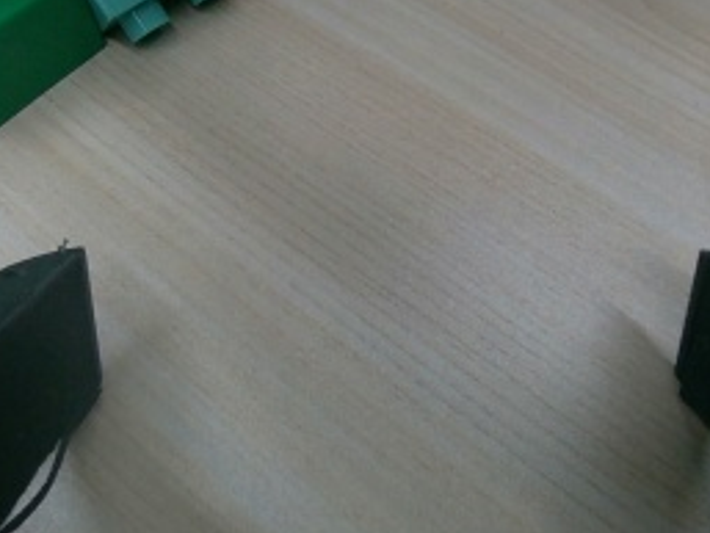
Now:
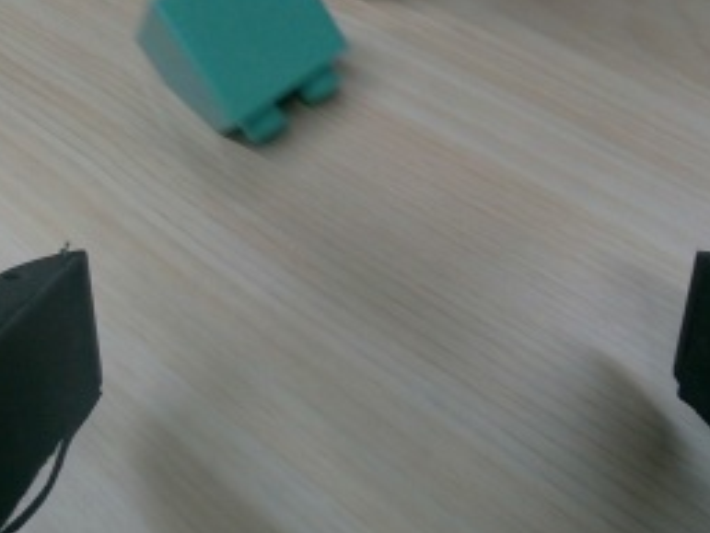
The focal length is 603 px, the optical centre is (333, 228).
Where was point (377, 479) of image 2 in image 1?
[228, 356]
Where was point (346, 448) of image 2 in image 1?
[201, 326]
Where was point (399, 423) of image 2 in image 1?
[257, 305]
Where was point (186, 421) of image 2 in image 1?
hidden
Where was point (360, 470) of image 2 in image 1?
[212, 347]
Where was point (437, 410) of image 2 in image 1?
[298, 294]
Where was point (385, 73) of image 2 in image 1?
out of view
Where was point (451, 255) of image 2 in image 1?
[333, 150]
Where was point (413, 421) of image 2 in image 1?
[272, 304]
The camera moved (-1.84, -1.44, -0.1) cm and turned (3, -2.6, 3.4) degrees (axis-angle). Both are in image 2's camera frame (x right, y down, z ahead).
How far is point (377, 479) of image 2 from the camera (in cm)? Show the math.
Same point in image 1: (228, 356)
Lens distortion: small
Without the rotation = (228, 356) rotated by (-3, 2.6, -3.4) degrees = (264, 394)
Parallax in x = 264 - 377 = -113 px
Pixels from centre = 264 - 333 = -69 px
Depth = (focal length * move right - pixels from centre * move ahead) / parallax = (603 * (-1.84) - (-69) * (-0.1)) / (-113) = (-1109.52 - 6.9) / (-113) = -1116.42 / (-113) = 9.9 cm
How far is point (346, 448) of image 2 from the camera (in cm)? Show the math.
Same point in image 1: (201, 326)
Lens distortion: small
Without the rotation = (201, 326) rotated by (-3, 2.6, -3.4) degrees = (235, 365)
Parallax in x = 235 - 346 = -111 px
Pixels from centre = 235 - 333 = -98 px
Depth = (focal length * move right - pixels from centre * move ahead) / parallax = (603 * (-1.84) - (-98) * (-0.1)) / (-111) = (-1109.52 - 9.8) / (-111) = -1119.32 / (-111) = 10.1 cm
